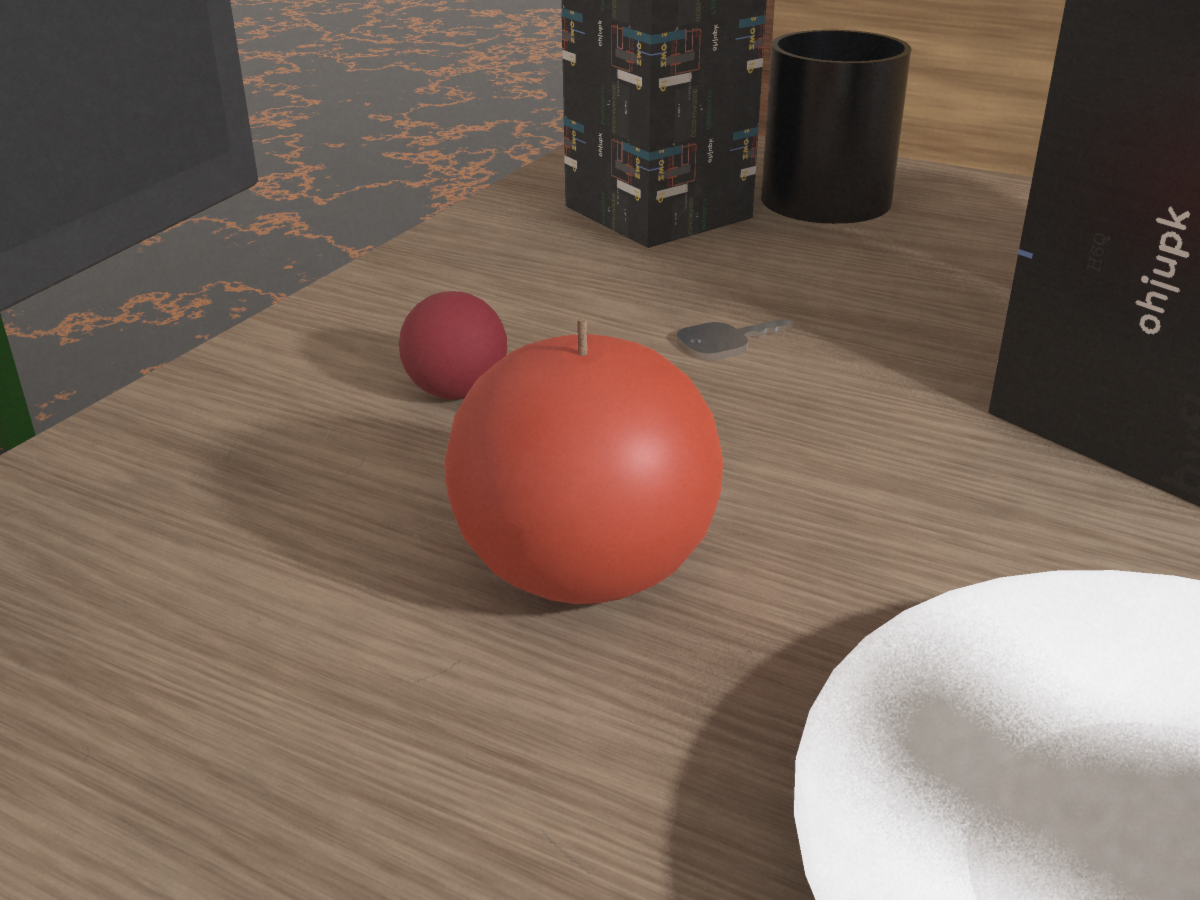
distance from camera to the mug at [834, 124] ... 23 inches.
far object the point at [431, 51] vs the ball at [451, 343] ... The point at [431, 51].
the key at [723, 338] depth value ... 19 inches.
